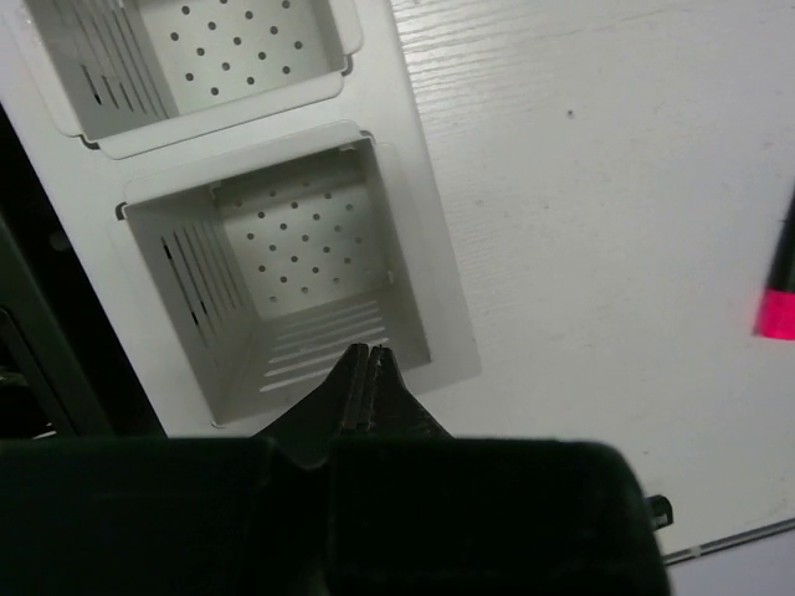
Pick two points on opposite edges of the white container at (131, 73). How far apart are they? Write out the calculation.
True span ~ 8.1 cm
Edge pixels: (36, 78), (342, 78)
Span in the image = 342 - 36 = 306 px
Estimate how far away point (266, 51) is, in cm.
23.7
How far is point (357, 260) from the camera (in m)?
0.259
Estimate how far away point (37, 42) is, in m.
0.127
